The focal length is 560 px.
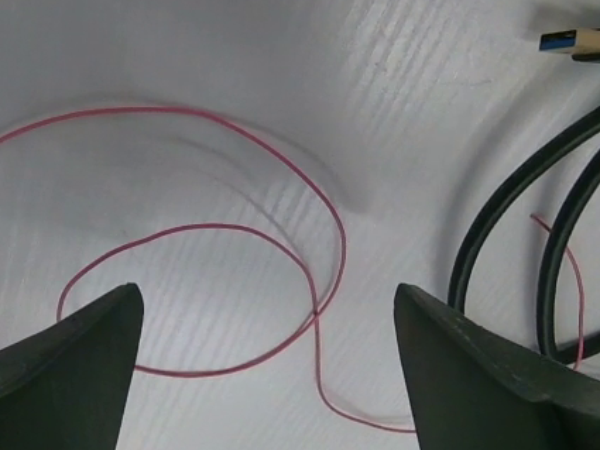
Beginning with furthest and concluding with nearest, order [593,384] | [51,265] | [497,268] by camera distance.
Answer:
[497,268] → [51,265] → [593,384]

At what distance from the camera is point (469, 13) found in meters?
0.142

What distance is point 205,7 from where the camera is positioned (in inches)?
5.22

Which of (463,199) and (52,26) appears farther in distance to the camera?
(463,199)

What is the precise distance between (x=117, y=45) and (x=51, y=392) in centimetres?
8.5

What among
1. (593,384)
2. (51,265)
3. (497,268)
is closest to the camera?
(593,384)

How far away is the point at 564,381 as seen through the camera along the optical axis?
0.276ft

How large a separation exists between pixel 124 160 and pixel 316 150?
2.08 inches

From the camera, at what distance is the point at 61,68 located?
135 millimetres

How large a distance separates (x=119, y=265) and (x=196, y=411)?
0.229 feet

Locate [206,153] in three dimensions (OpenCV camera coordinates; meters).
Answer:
(-0.026, -0.020, 0.152)

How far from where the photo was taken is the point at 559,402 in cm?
7.2

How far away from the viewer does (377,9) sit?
5.46 inches

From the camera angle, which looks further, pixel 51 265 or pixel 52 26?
pixel 51 265

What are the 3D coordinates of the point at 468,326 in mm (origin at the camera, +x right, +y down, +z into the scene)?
(33, 20, 111)

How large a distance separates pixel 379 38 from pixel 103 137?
76 mm

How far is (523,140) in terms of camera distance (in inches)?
6.42

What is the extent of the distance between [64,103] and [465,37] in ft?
0.343

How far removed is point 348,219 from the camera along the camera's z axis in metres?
0.169

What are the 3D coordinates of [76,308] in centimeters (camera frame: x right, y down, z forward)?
(-7.1, 2.7, 17.2)

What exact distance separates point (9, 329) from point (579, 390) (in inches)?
6.42

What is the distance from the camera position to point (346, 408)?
21.2 cm

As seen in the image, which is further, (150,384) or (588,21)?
(150,384)
